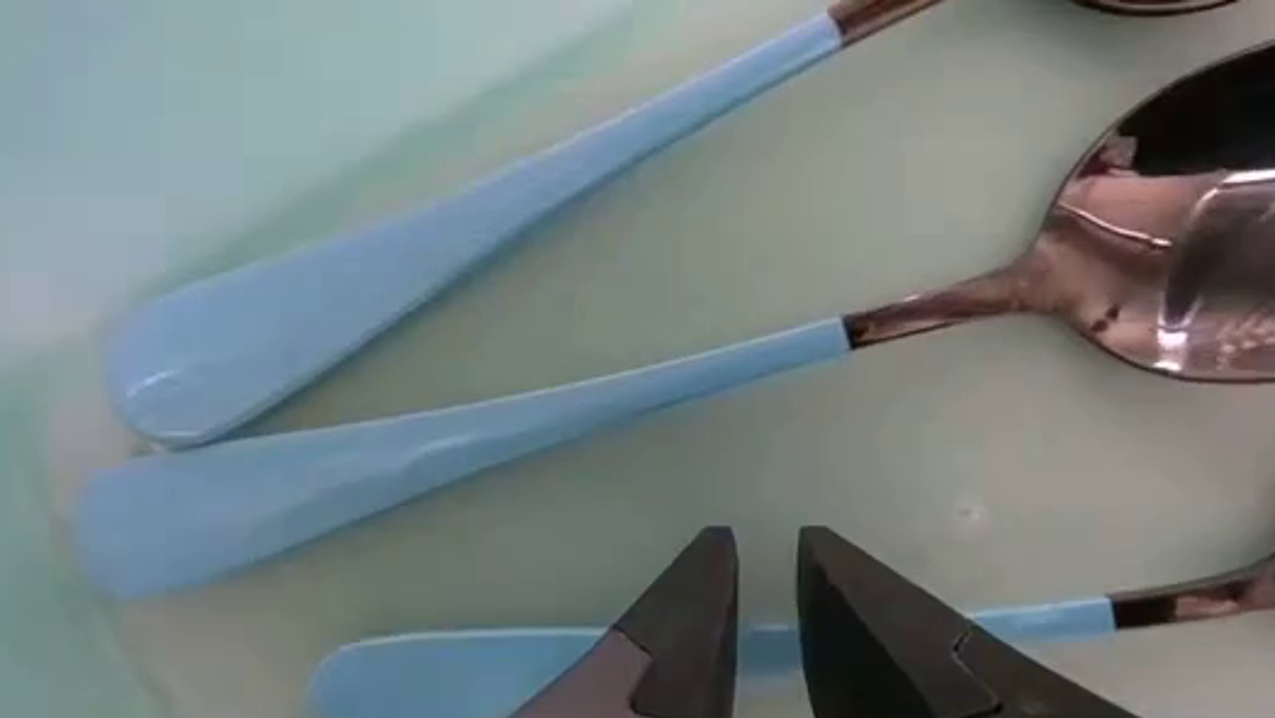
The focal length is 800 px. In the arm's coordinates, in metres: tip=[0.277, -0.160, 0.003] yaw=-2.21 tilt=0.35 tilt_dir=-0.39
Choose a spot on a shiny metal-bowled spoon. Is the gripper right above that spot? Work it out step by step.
Shiny metal-bowled spoon: pixel (1259, 251)
Going straight down, the gripper lands at: (782, 562)
Error right in the image ≈ 0.062 m
Error up in the image ≈ 0.042 m
Image right, in the arm's axes = (cos(yaw), sin(yaw)) = (cos(-2.21), sin(-2.21)) = (-0.597, -0.803)
Image up, in the arm's axes = (-sin(yaw), cos(yaw)) = (0.803, -0.597)
Move = error right × image right + error up × image up = 0.062 × (-0.597, -0.803) + 0.042 × (0.803, -0.597) = (-0.003, -0.075) m
Target = tip + move = (0.277, -0.160) + (-0.003, -0.075) = (0.274, -0.235) m
Distance to move = √((-0.003)² + (-0.075)²) = 0.075 m
Lined up (within 0.02 m)? 0.075 ≥ 0.02, so no
